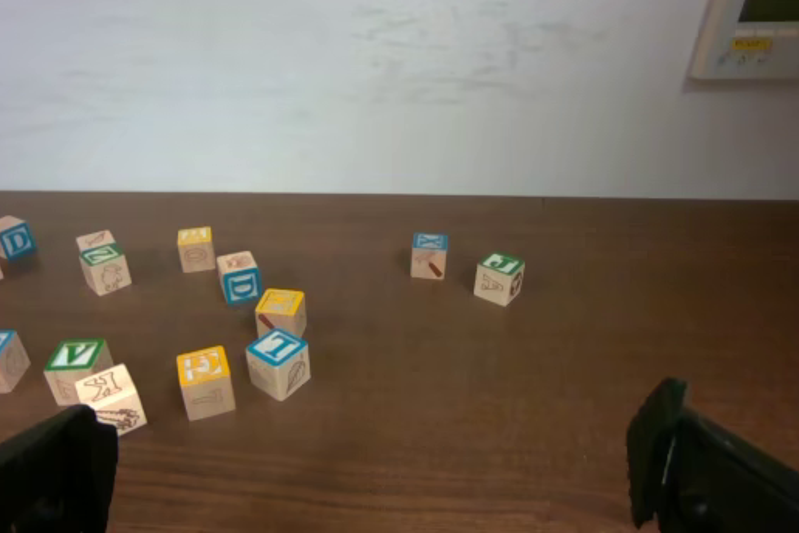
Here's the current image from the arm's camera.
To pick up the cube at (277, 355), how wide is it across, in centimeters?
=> 4.6 centimeters
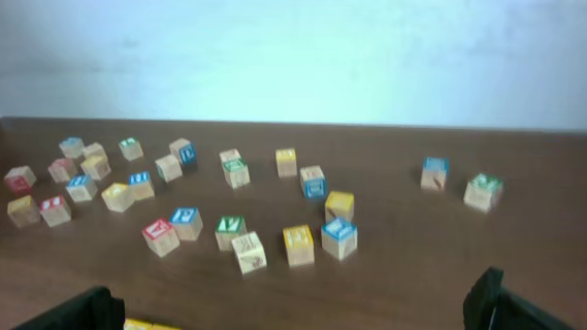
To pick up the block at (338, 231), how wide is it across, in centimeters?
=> 4.0 centimeters
